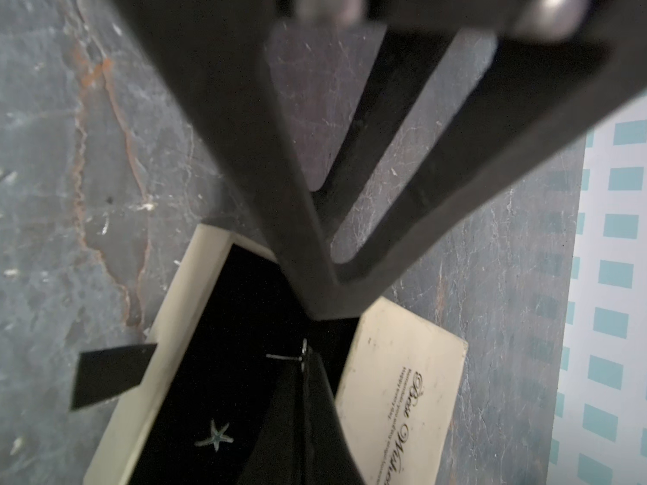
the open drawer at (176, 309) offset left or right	left: 4 centimetres
